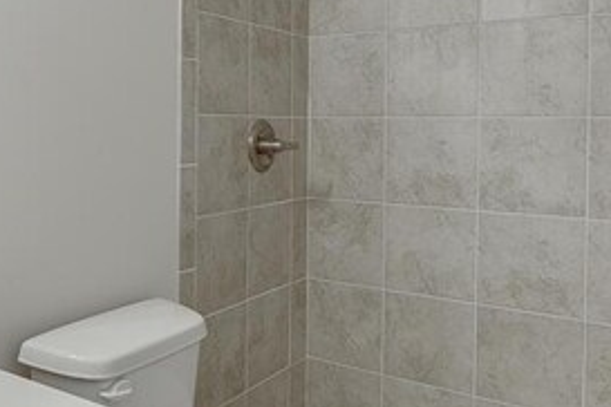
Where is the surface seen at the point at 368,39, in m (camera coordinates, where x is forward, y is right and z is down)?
(2.27, 0.19, -0.52)

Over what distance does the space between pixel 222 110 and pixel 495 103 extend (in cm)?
78

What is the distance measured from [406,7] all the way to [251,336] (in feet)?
3.60

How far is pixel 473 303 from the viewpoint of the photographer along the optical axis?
223 centimetres

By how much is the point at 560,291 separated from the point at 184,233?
104cm

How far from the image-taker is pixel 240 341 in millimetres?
2081

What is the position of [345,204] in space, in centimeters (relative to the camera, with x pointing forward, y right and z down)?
(236, 11, 0)

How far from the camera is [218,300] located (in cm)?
196

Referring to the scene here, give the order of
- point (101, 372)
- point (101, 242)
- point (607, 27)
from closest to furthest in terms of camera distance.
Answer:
point (101, 372) < point (101, 242) < point (607, 27)

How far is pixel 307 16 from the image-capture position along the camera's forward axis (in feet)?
7.67

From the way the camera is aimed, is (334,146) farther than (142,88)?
Yes

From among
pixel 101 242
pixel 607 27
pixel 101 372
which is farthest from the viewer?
pixel 607 27

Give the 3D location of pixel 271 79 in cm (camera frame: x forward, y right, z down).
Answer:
(214, -11, -38)

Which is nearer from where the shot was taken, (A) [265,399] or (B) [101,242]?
(B) [101,242]

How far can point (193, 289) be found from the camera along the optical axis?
6.06 feet

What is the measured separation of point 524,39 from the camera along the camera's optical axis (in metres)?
2.09

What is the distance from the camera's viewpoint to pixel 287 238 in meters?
2.31

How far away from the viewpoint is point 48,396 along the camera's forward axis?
1.09 meters

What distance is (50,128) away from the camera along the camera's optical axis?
137 cm

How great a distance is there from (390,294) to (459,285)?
209 mm

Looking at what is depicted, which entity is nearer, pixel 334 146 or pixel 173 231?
pixel 173 231

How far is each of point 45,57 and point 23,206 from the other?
31 centimetres

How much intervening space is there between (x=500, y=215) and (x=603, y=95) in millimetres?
415
